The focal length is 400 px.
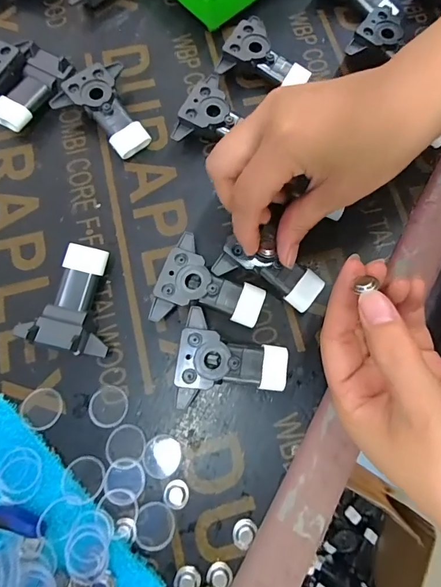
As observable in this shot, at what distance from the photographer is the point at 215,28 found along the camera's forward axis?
11.50 inches

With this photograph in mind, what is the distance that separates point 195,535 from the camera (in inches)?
9.70

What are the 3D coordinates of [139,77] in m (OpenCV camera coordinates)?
(-0.063, -0.171, 0.296)

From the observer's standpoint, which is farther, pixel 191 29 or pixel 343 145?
pixel 191 29

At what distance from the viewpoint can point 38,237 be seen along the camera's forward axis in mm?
280

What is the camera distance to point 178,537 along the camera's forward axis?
9.72 inches

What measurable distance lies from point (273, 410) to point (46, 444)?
5.31 inches

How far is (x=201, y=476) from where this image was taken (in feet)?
0.82

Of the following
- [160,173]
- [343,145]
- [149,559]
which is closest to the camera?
[343,145]

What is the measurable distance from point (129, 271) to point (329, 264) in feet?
0.44

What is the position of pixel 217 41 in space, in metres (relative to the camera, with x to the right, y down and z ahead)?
(-0.002, -0.207, 0.298)

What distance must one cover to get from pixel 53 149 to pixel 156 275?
0.12 meters

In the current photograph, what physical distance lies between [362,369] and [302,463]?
0.07 metres

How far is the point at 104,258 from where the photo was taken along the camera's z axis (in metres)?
0.26

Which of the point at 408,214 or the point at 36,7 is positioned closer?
the point at 408,214

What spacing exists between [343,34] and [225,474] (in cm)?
33.6

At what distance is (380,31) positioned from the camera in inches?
10.51

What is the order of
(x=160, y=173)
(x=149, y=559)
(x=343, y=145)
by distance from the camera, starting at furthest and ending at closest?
1. (x=160, y=173)
2. (x=149, y=559)
3. (x=343, y=145)

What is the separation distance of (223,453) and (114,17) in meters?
0.34

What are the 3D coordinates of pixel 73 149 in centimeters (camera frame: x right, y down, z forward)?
(-10.7, -10.8, 28.9)

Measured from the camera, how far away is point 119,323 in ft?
0.88

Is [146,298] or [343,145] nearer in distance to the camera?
[343,145]

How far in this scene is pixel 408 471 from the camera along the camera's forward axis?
181mm
